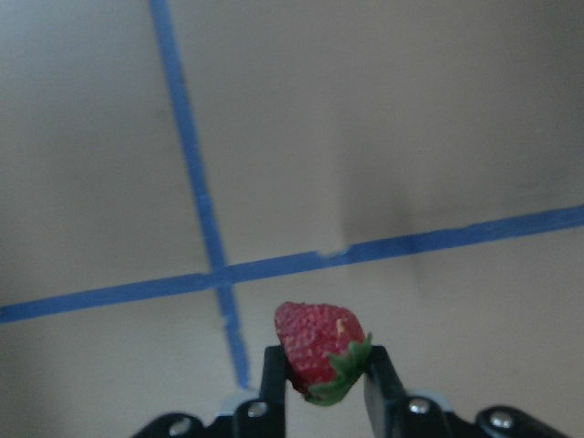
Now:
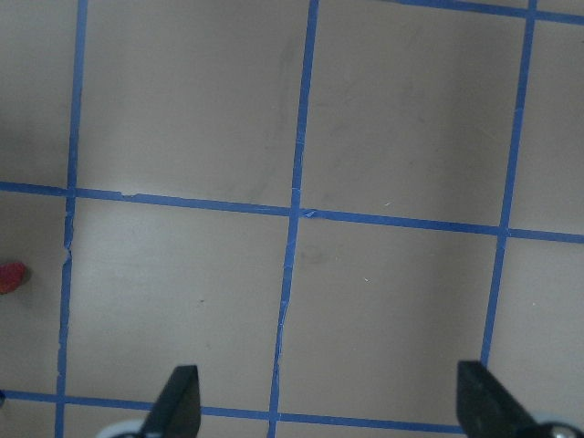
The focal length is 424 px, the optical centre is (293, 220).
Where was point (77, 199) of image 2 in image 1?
[237, 287]
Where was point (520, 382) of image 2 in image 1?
out of view
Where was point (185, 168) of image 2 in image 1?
[442, 160]
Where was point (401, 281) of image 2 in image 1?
out of view
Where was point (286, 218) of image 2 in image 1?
out of view
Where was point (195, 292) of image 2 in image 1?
hidden
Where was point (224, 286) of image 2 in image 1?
out of view
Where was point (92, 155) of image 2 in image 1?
[242, 192]
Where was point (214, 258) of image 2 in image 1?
[560, 340]
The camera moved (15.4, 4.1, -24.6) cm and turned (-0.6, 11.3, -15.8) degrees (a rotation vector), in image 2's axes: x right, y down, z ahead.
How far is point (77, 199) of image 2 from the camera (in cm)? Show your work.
In image 1: (237, 287)
Lens distortion: small
With the camera's turn undone = (237, 287) rotated by (0.6, -11.3, 15.8) degrees = (133, 255)
Shift in x = 133 - 77 = 56 px
Pixels from centre = 133 - 293 = -160 px
Depth = (focal length * move right - pixels from centre * move ahead) / shift = (424 * 15.4 - (-160) * (-24.6)) / 56 = (6529.6 - 3936) / 56 = 2593.6 / 56 = 46.3 cm
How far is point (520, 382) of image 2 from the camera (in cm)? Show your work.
In image 1: out of view, so can't triangulate
Estimated depth ≈ 49.3 cm
